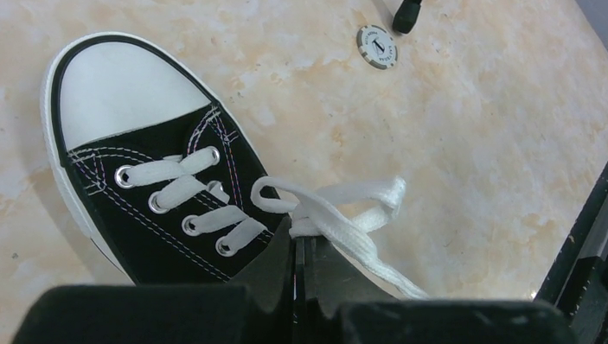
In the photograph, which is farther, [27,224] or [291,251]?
[27,224]

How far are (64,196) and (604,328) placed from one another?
234mm

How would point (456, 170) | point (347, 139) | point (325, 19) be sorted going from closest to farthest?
point (347, 139)
point (325, 19)
point (456, 170)

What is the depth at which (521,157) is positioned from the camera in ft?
1.204

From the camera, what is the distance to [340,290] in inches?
3.05

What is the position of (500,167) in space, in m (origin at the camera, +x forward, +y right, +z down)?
(0.346, 0.182, -0.004)

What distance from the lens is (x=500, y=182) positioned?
13.36 inches

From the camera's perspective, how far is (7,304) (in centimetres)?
15.5

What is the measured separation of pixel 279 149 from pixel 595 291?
34.1 cm

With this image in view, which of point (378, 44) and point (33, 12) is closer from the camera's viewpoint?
point (33, 12)

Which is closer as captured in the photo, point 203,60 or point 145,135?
point 145,135

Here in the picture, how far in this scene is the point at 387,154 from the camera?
0.283 metres

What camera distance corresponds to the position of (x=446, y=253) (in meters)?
0.282

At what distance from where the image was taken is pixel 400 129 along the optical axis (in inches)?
11.71

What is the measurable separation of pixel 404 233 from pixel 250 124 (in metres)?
0.133

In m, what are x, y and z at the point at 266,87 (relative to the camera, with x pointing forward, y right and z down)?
(0.248, -0.025, -0.056)

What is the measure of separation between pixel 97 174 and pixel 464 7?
1.296 feet

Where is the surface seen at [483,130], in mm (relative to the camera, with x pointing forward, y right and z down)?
(349, 167, -38)

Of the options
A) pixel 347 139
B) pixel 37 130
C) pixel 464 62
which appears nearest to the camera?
pixel 37 130

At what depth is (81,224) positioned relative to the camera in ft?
0.526

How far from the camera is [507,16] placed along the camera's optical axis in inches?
17.19

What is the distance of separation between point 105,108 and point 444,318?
164mm

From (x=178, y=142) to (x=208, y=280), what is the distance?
0.209 ft
